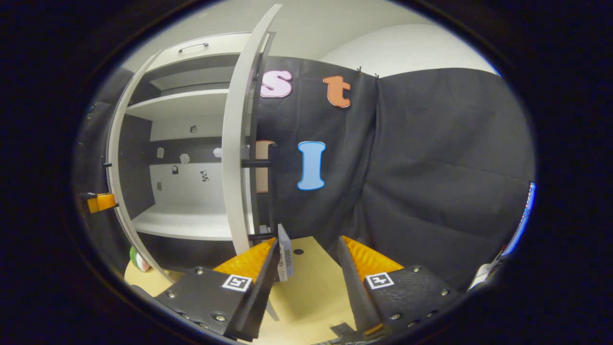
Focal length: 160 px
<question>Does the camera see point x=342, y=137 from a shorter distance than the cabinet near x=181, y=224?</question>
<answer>no</answer>
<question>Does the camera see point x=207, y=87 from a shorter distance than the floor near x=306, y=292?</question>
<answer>yes</answer>
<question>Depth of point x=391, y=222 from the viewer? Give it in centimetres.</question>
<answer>around 71.8 cm</answer>
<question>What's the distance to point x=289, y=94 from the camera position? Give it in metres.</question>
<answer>around 0.728 m</answer>
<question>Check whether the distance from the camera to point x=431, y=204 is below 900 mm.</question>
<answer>yes</answer>
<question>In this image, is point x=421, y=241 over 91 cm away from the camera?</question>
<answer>no</answer>
